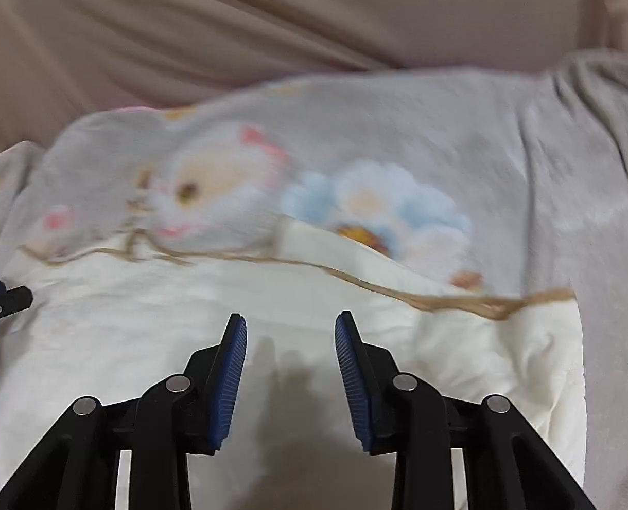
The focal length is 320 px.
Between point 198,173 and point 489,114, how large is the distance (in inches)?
14.37

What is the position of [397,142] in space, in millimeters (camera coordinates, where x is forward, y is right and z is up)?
(315, 90, 118)

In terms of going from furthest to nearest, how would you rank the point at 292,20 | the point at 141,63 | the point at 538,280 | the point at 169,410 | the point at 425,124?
1. the point at 141,63
2. the point at 292,20
3. the point at 425,124
4. the point at 538,280
5. the point at 169,410

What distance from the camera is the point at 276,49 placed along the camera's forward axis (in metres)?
0.416

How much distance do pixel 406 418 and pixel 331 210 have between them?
0.797ft

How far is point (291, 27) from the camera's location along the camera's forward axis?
1.258 ft

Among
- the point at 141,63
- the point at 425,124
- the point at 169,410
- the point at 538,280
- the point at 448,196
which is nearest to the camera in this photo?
the point at 169,410

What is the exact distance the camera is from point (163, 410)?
61 millimetres

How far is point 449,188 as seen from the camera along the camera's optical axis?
27.5 centimetres

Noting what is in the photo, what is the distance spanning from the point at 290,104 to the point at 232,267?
10.71 inches

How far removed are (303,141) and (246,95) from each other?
0.196 meters

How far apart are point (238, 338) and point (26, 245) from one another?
1.792ft

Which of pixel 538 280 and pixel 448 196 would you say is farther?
pixel 448 196

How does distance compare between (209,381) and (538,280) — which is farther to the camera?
(538,280)

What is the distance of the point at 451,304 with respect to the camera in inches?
7.43

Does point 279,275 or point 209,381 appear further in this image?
point 279,275

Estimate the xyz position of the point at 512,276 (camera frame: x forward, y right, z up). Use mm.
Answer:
(211, 153, -18)

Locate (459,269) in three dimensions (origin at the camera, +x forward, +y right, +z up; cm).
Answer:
(22.8, 11.2, -1.1)

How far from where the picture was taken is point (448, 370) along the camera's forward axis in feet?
0.512

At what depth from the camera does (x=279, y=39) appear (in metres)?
0.399

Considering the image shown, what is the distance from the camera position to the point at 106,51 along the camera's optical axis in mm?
405

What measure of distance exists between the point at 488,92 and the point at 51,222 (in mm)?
688

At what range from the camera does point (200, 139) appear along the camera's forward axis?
386 mm
